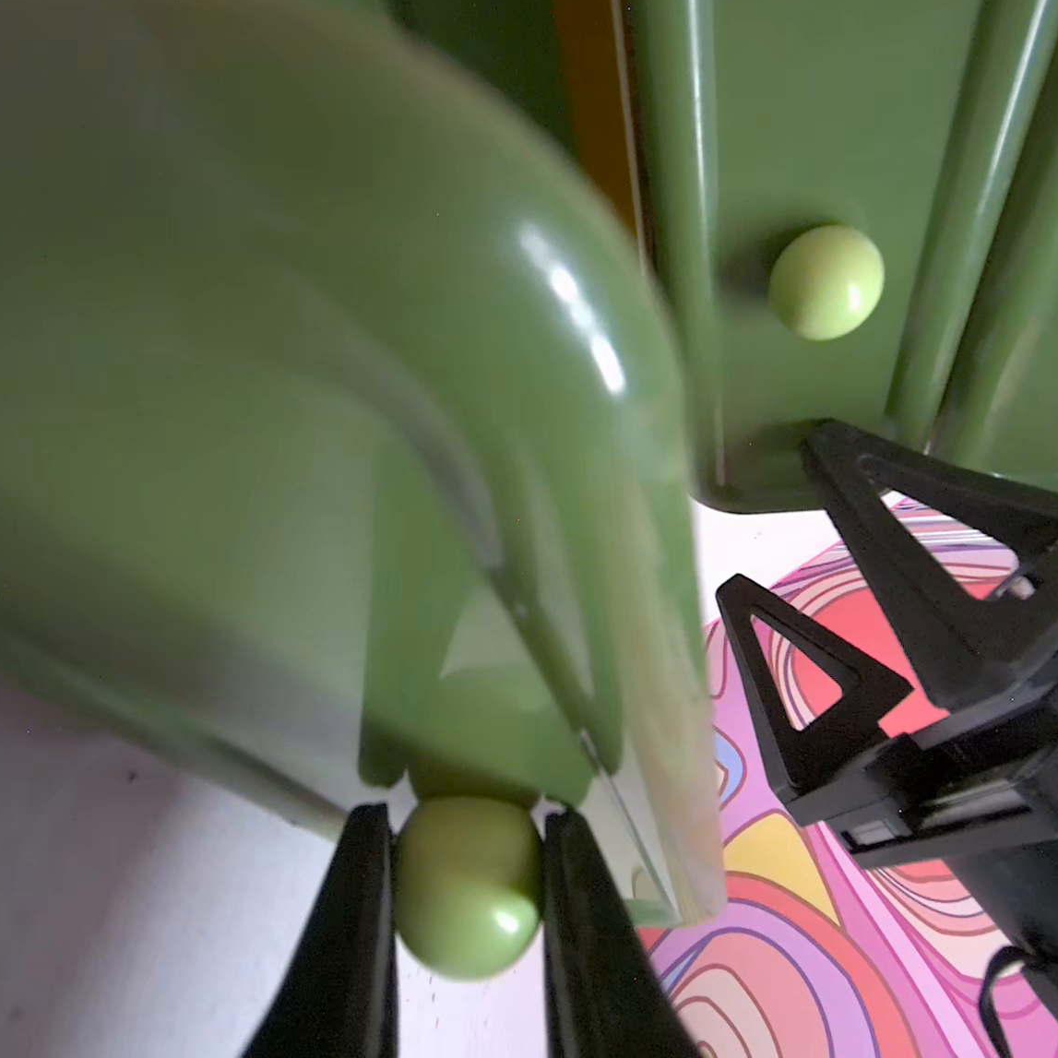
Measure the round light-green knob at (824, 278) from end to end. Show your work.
Actual size ~ 2.3 cm
Edges: (789, 243), (864, 318)
Size in pixels = sqrt((864 - 789)**2 + (318 - 243)**2) = 106 px
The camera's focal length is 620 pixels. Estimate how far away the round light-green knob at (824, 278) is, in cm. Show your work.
Distance = focal length * actual size / size in pixels = 620 * 2.3 / 106 = 13.5 cm
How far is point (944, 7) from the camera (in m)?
0.11
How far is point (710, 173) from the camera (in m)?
0.13
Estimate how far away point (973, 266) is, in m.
0.14
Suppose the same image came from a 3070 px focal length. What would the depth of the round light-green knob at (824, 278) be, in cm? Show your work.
Distance = focal length * actual size / size in pixels = 3070 * 2.3 / 106 = 66.6 cm
